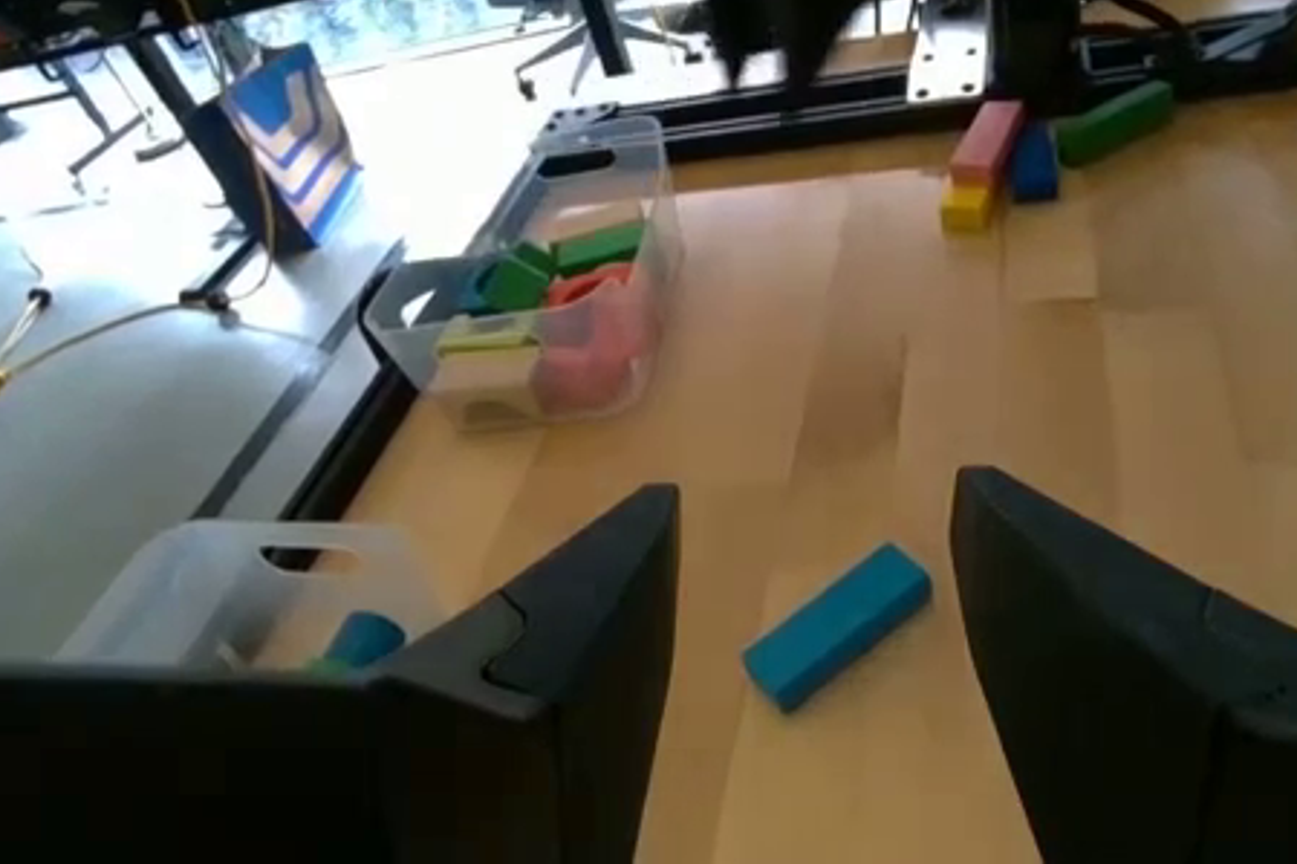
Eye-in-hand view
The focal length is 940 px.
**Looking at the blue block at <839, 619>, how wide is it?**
2.7cm

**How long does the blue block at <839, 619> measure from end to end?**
7.8cm

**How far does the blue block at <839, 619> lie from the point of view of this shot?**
35.4cm

